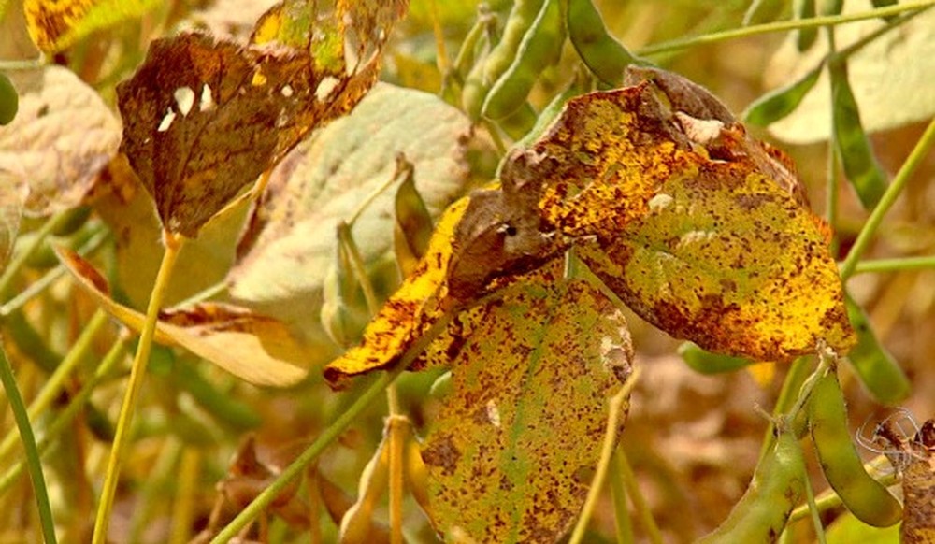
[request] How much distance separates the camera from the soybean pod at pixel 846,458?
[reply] 69.6 cm
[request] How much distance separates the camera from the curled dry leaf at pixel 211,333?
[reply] 82.5 cm
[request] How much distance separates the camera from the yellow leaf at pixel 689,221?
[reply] 72.1 cm
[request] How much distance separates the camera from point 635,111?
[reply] 71.3 cm
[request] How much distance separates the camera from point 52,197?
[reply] 89.9 cm
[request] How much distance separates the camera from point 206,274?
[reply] 95.3 cm
